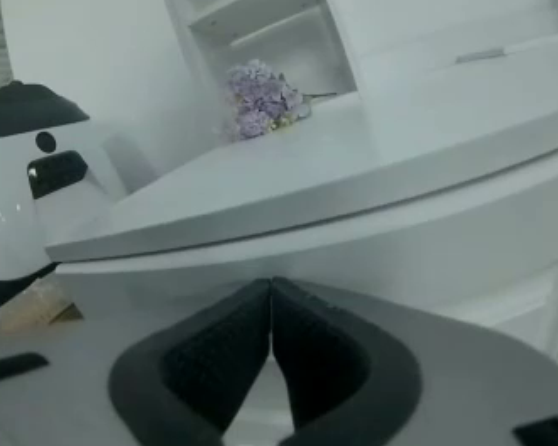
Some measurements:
What is the range offset of the point at (x=492, y=31) behind the point at (x=203, y=179)? approx. 0.230m
What is the range offset of the point at (x=213, y=17) behind the point at (x=342, y=176)? approx. 0.278m
What is the range offset of the point at (x=185, y=120) behind the point at (x=484, y=159)? approx. 0.625m
Distance of the point at (x=49, y=149) from camera < 0.32m? no
Can you estimate how far the point at (x=492, y=31) is from the point at (x=203, y=179)? approx. 0.793m
What's the straight distance from the point at (x=484, y=159) over to the point at (x=213, y=17)? approx. 0.510m
